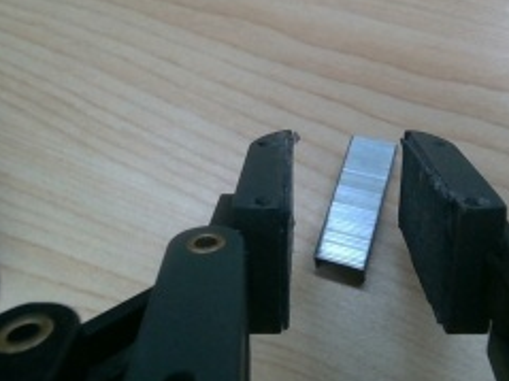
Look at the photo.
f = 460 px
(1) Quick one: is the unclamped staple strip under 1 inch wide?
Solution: yep
